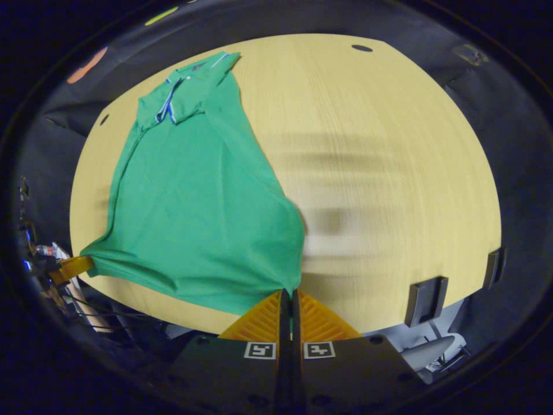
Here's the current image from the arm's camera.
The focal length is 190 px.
### depth of the spot at pixel (377, 297)
Answer in m.
0.174

### is the spot at pixel (243, 282) behind the spot at pixel (165, 180) depth-wise
nope

### Would the spot at pixel (219, 272) be farther from the viewpoint than the spot at pixel (131, 195)?
nope

### how far away is the spot at pixel (235, 257) from the camera in this shot
Answer in m.
0.202

### Along the viewing direction, how far away is the spot at pixel (398, 130) in m?
0.197

### Estimate how far the spot at pixel (131, 195) lies from the spot at pixel (377, 297) in the physical scene. Answer in m.
0.403

